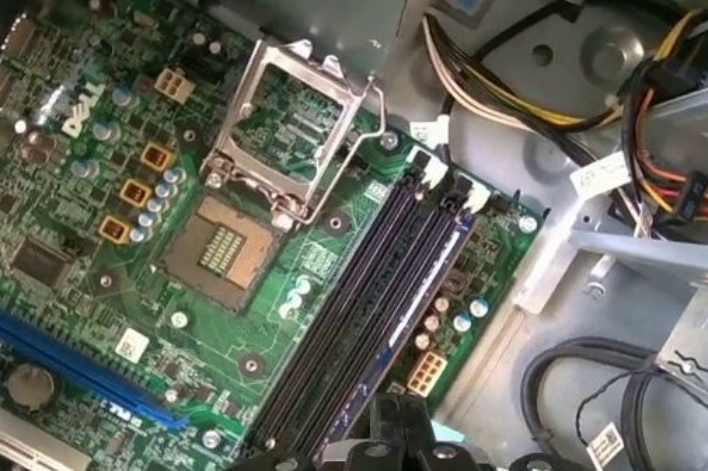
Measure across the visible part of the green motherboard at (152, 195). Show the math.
Actual size ≈ 19.5 cm
Opposite edges: (23, 418), (244, 38)
Size in pixels = sqrt((244 - 23)^2 + (418 - 38)^2) = 440 px
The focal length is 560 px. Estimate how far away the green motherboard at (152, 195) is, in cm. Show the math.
Depth = focal length * actual size / size in pixels = 560 * 19.5 / 440 = 24.8 cm
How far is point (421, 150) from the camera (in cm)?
22.6
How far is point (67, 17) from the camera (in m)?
0.23
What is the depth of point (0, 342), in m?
0.24
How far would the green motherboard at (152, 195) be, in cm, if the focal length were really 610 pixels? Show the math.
Depth = focal length * actual size / size in pixels = 610 * 19.5 / 440 = 27.0 cm
